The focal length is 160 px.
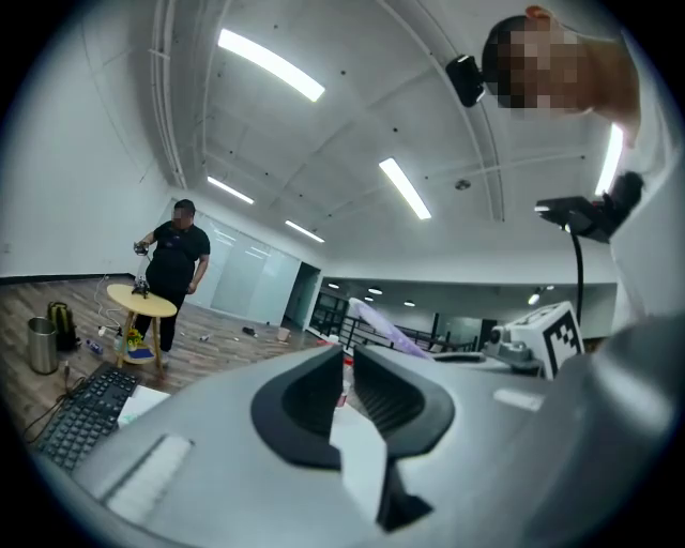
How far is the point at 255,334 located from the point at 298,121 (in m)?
4.202

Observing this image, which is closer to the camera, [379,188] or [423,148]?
[423,148]

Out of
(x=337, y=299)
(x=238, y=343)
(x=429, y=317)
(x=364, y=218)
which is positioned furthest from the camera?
(x=429, y=317)

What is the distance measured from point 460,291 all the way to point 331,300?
507.9 centimetres

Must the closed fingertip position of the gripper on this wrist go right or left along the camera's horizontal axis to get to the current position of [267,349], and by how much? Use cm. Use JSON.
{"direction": "left", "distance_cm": 135.5}

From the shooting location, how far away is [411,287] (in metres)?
5.827

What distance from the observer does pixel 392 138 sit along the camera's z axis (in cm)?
198.5

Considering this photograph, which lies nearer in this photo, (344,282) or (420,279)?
(420,279)

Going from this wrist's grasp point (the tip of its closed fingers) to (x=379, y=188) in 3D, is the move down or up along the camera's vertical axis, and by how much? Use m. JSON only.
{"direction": "up", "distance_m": 1.738}

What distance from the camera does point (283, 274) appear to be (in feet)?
16.262

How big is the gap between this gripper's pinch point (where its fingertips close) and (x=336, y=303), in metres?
5.099

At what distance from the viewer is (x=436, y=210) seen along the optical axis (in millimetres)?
2997

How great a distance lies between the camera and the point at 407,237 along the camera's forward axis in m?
3.751

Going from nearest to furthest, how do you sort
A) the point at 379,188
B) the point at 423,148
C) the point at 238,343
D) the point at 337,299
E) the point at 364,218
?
1. the point at 423,148
2. the point at 238,343
3. the point at 379,188
4. the point at 364,218
5. the point at 337,299

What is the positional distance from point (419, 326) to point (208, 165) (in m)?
9.105

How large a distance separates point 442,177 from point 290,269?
185.40 inches

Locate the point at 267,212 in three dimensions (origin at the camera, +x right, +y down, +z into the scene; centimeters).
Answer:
(-234.7, -176.5, 464.8)

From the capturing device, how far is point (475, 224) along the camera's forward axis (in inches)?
103.24

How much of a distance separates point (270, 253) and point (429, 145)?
4716mm

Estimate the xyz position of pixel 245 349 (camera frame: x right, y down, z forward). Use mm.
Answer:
(-1566, 1321, 2237)

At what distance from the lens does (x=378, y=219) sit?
4164mm

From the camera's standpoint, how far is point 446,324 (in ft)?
22.766

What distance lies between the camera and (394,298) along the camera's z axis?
5.784 m

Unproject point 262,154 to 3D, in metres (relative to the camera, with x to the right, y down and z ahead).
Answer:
(-1.729, -2.496, 2.888)

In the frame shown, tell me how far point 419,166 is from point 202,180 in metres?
5.361

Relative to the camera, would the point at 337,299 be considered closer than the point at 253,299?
No

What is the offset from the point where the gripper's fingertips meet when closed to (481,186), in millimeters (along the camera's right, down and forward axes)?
(2313, -1421, 1910)
